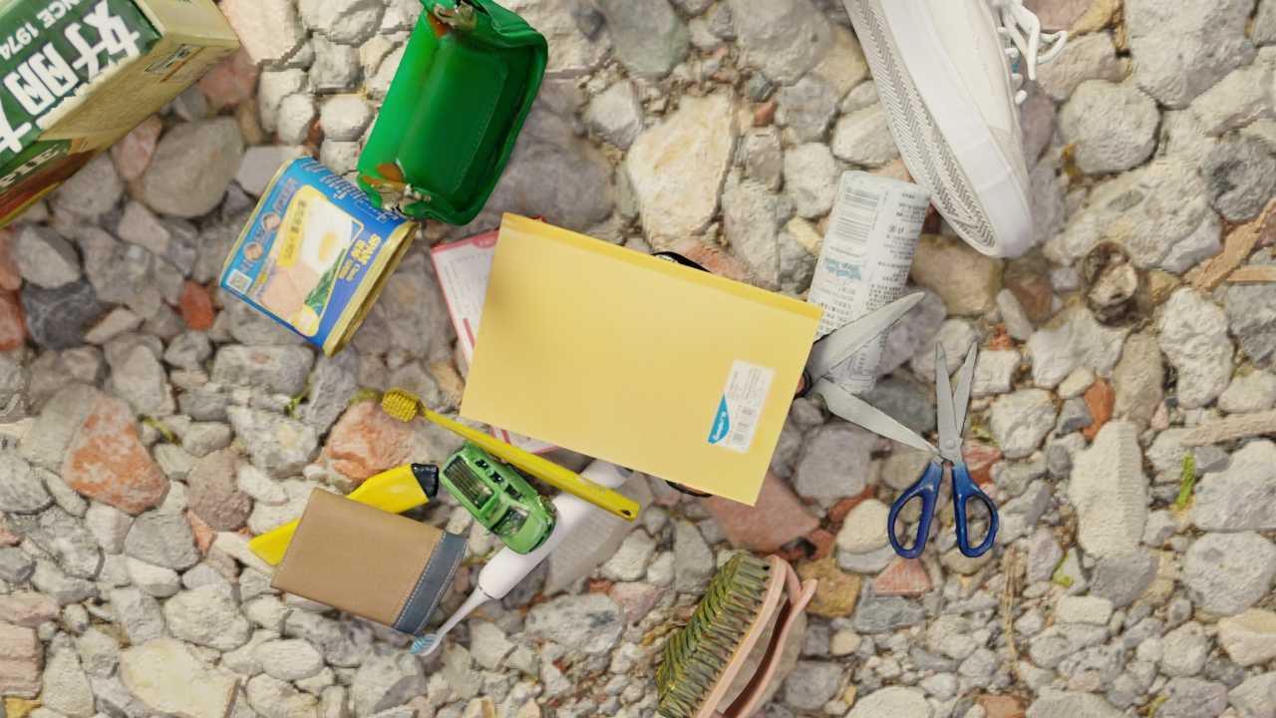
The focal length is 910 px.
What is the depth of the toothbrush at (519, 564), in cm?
66.7
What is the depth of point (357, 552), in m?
0.632
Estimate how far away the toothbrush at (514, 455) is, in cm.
61.8
